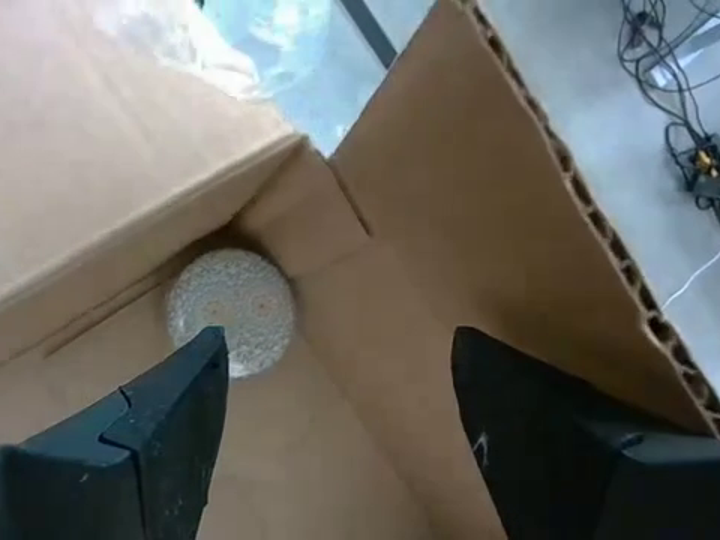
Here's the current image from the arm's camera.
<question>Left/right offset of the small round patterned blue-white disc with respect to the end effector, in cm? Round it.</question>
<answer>4 centimetres to the left</answer>
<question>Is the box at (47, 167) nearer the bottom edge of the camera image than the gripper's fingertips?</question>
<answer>no</answer>
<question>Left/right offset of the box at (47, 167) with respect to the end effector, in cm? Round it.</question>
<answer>8 centimetres to the left</answer>
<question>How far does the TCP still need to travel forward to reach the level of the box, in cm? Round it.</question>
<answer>5 centimetres</answer>
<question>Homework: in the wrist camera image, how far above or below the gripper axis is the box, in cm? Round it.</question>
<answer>3 centimetres up</answer>
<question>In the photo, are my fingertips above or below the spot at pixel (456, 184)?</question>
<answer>below</answer>
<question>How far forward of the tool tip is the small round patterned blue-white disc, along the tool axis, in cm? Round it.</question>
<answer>11 centimetres</answer>
